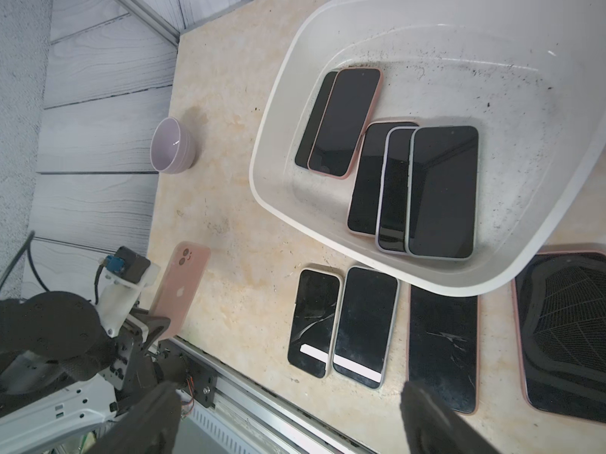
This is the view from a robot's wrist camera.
How far left or right should I steer the arm to line up with the pink phone seen at column 181, row 290?
left: 16.5 centimeters
Project the fingertip-to-pink phone seen at column 181, row 290 vector onto the approach axis: how long is it?
24.2 centimeters
